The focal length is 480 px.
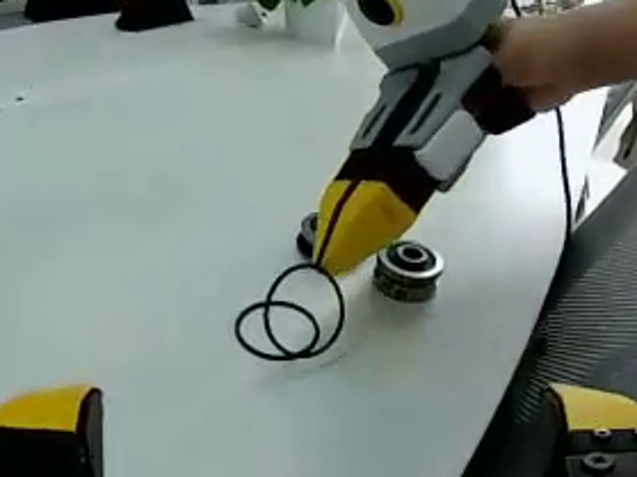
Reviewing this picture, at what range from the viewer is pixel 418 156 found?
8.64 inches

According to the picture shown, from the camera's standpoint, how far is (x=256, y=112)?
0.544m

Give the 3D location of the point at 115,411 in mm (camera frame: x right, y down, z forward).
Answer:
(-91, 80, 195)

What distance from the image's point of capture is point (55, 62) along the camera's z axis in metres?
0.672

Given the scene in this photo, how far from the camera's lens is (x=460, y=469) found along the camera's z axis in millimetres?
189

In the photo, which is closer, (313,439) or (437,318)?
(313,439)

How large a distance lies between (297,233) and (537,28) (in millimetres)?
208

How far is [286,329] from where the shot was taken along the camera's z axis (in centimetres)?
25.6

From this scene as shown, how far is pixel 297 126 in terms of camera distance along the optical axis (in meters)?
0.519

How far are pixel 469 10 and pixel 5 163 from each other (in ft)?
1.312

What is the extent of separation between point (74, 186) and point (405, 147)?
10.76 inches

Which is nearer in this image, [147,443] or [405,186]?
[147,443]

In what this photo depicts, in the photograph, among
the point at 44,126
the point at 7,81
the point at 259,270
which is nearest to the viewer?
the point at 259,270

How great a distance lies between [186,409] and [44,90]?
1.759 feet

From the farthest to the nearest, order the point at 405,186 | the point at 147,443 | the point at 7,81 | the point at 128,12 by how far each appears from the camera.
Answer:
the point at 128,12, the point at 7,81, the point at 405,186, the point at 147,443

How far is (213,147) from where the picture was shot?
44.8 centimetres

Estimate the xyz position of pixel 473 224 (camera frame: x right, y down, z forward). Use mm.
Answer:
(123, -9, 373)

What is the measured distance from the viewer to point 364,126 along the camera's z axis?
27.5 centimetres

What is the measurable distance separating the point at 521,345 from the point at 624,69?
0.183 meters

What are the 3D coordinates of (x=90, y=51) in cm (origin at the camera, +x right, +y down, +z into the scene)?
(-41.7, -32.3, 75.4)

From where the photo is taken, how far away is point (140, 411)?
0.650 feet

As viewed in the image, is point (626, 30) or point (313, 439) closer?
point (313, 439)

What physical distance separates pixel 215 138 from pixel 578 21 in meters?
0.345
